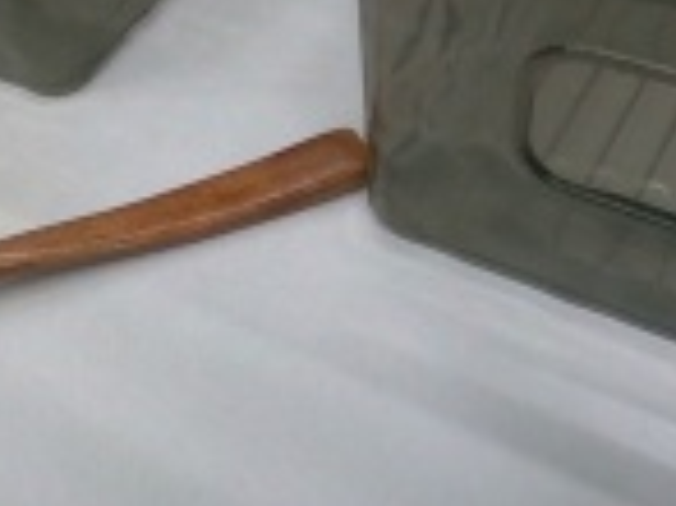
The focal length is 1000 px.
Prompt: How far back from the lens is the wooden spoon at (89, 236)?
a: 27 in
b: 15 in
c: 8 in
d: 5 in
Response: c

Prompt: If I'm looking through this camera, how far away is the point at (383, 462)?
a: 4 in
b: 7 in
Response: b

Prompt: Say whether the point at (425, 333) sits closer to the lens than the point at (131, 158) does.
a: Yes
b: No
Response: a

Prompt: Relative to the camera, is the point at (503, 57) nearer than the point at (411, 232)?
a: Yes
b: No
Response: a

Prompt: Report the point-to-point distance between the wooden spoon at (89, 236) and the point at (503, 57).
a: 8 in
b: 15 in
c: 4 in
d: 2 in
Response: c

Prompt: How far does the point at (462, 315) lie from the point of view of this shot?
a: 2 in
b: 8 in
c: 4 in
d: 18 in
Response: b

